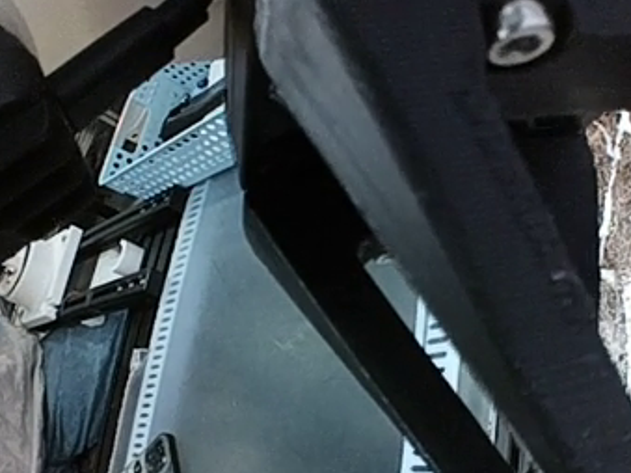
How far into the scene is point (484,6), counting from the camera in cm?

4.8 centimeters.

By how much does the camera's distance to point (103,386) exceed its distance to point (343,397) in cm?

39.2 centimeters.

am i right that point (436,442) is further from camera than point (618,211)
True or false?

False.

